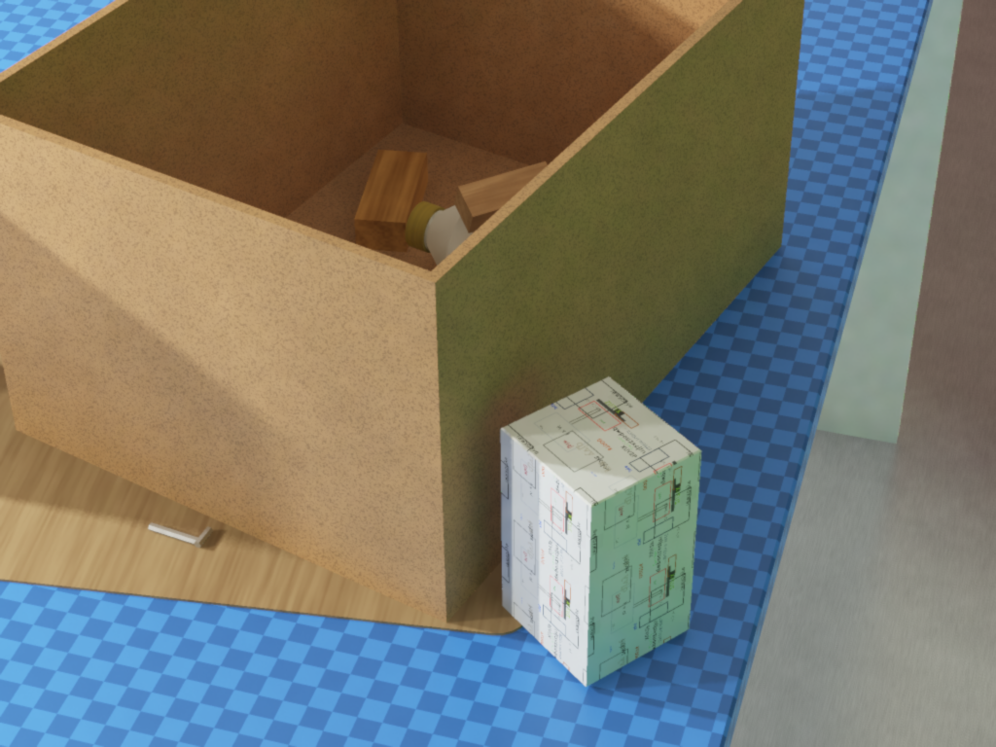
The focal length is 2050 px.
<question>which is nearer, the block at (390, 199) or the box at (598, 528)</question>
<answer>the box</answer>
<question>For this photo, is the point at (401, 9) or the hex key at (182, 535) closer to the camera?</question>
<answer>the hex key at (182, 535)</answer>
<question>Check: the point at (223, 105) nearer than 1.6 metres to camera? Return a boolean.</question>
<answer>true</answer>
